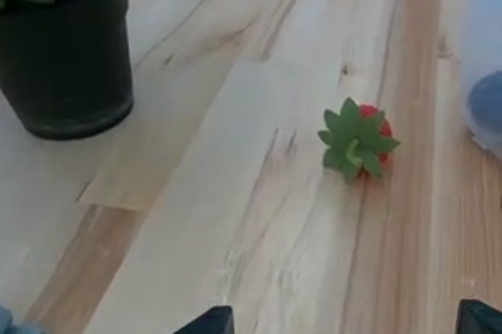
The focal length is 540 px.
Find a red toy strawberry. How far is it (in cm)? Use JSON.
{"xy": [359, 139], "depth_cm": 25.8}
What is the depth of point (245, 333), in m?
0.21
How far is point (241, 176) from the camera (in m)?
0.28
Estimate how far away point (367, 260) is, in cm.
23.5
